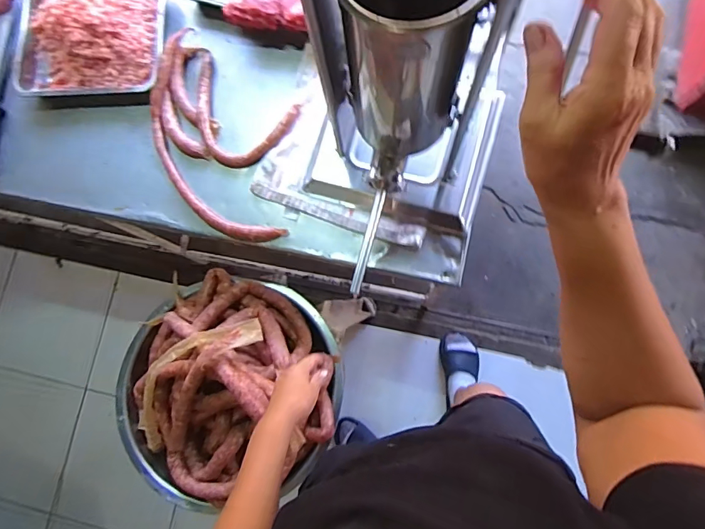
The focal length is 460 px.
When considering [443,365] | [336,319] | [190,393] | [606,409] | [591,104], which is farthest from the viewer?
[443,365]

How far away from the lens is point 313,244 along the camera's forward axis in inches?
32.59

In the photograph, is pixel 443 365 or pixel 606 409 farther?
pixel 443 365

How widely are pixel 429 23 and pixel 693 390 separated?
38.6 cm

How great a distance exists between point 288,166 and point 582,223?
1.972 ft

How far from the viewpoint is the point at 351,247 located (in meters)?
0.829

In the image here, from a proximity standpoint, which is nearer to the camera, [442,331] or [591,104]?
[591,104]

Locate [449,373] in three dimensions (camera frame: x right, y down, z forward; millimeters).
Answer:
(279, 314, 1328)

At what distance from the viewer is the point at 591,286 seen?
0.347m

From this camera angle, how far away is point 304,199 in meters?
0.823

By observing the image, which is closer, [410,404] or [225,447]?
[225,447]

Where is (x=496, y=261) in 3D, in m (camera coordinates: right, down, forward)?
(0.452, -0.009, 1.447)

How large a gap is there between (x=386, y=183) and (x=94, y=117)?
59.5 cm

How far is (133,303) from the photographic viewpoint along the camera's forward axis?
1.518 m

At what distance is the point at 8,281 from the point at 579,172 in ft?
5.942

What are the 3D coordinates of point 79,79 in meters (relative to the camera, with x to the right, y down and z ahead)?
(-0.514, -0.347, 0.864)

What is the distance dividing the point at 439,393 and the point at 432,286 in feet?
1.122

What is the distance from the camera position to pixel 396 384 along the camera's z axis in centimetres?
138.2

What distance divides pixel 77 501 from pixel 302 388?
1266 mm

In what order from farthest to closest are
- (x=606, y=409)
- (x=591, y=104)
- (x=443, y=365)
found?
(x=443, y=365)
(x=606, y=409)
(x=591, y=104)

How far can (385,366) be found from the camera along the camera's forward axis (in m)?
1.389

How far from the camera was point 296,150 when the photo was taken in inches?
33.01

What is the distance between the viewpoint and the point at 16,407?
1413 millimetres
